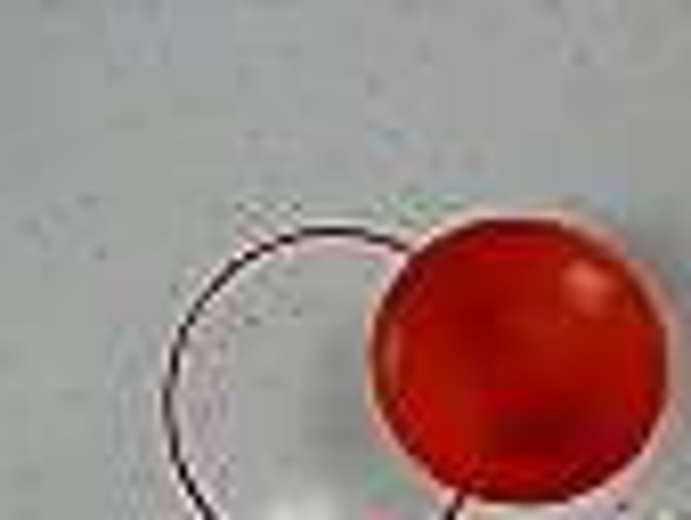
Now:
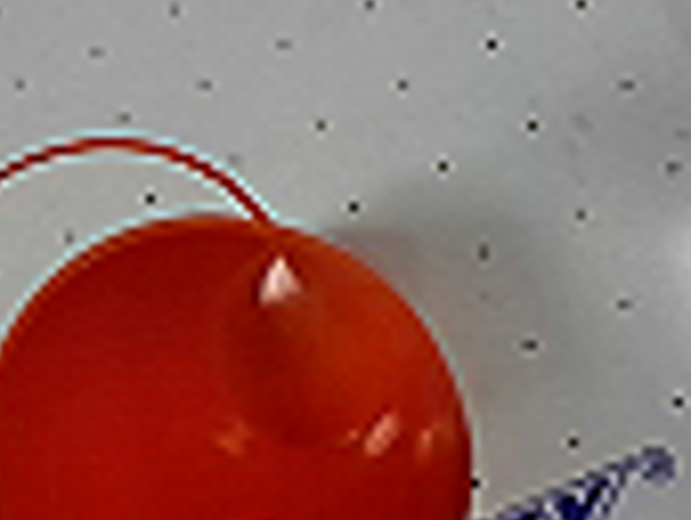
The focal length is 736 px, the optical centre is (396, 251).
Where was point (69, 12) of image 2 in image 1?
[313, 131]
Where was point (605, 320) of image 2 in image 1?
out of view
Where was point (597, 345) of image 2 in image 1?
out of view
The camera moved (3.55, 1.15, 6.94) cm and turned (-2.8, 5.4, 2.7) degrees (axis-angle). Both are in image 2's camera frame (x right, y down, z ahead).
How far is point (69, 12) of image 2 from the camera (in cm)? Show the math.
In image 1: (313, 131)
Lens distortion: small
With the camera's turn undone = (313, 131) rotated by (2.8, -5.4, -2.7) degrees = (234, 97)
Shift in x = 234 − 69 = 165 px
Pixels from centre = 234 − 396 = -162 px
Depth = (focal length × move right − pixels from centre × move ahead) / shift = (736 × 3.55 − (-162) × 6.94) / 165 = (2612.8 − (-1124.28)) / 165 = 3737.08 / 165 = 22.6 cm
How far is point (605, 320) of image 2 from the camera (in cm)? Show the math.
In image 1: out of view, so can't triangulate
Depth by eye ≈ 18.2 cm
